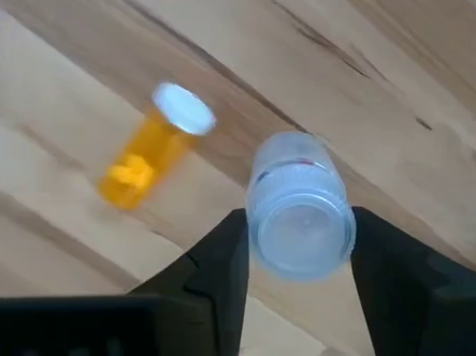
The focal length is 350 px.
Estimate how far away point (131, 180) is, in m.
0.17
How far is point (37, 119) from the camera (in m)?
0.18
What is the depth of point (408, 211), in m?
0.18
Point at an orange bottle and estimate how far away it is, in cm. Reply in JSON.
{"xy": [156, 145], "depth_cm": 17.4}
